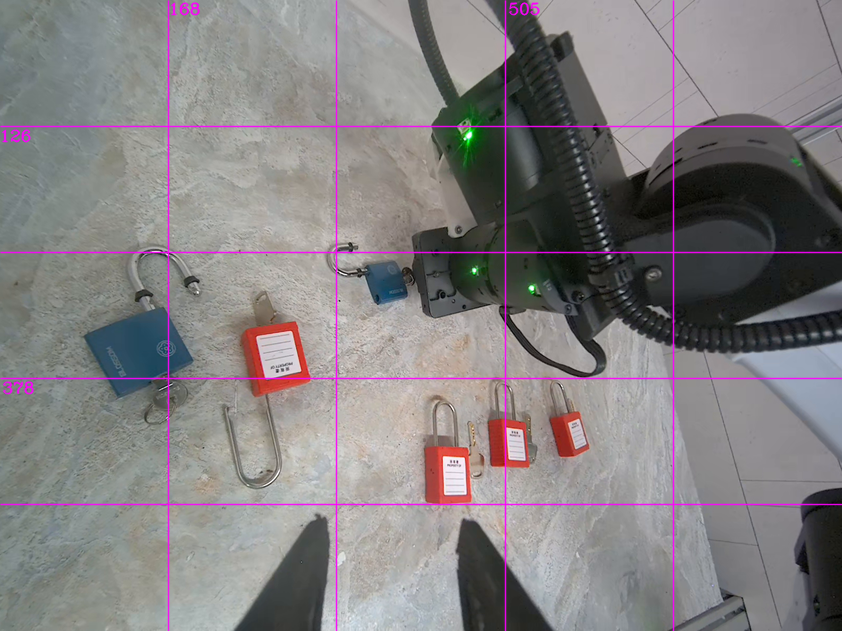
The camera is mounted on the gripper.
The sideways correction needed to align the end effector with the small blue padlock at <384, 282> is 0.3 cm to the left.
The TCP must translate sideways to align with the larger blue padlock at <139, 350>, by 15.2 cm to the left.
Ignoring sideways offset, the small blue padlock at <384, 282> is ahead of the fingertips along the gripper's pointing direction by 26.5 cm.
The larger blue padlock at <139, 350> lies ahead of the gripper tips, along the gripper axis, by 13.1 cm.
